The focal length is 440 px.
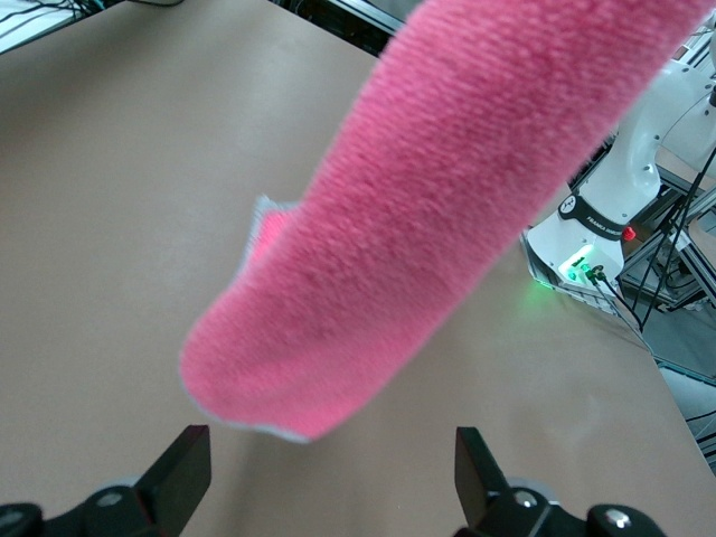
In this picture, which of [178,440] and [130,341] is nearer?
[178,440]

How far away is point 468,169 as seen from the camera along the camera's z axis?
6.73 inches

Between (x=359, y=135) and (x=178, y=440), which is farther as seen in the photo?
(x=359, y=135)

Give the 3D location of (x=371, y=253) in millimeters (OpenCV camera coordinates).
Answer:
(5, -9, 195)

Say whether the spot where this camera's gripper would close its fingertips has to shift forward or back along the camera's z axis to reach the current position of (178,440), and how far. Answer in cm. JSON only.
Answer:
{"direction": "back", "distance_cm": 2.7}

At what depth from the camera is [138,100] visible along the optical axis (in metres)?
0.671

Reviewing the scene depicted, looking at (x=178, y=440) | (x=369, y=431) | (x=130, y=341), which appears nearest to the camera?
(x=178, y=440)

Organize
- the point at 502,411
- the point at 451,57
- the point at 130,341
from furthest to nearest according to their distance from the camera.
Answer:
1. the point at 502,411
2. the point at 130,341
3. the point at 451,57

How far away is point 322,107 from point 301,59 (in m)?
0.216

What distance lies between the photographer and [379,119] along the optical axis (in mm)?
176

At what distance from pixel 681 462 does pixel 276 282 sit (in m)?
0.743

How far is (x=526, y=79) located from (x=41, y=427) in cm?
41.4

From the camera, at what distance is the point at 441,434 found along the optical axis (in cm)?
50.1

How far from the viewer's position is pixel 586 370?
70.4 centimetres

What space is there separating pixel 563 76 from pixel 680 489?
708mm

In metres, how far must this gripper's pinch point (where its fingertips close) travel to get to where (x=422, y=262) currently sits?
0.083

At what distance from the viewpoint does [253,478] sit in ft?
1.262

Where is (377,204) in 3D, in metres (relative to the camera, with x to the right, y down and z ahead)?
(0.007, -0.030, 0.185)

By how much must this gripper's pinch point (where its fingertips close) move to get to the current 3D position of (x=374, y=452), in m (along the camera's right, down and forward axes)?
(0.024, 0.125, 0.287)

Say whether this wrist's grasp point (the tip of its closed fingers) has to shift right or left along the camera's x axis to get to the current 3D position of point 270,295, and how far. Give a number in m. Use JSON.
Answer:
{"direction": "left", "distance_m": 0.035}

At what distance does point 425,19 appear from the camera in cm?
16.3

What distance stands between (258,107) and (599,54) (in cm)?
75.6

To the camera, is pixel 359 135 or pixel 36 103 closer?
pixel 359 135

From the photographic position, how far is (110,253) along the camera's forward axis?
0.472 m

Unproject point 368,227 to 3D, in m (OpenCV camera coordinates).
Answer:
(0.003, -0.020, 0.190)

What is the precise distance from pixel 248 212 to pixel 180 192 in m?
0.092

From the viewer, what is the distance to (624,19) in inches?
5.57
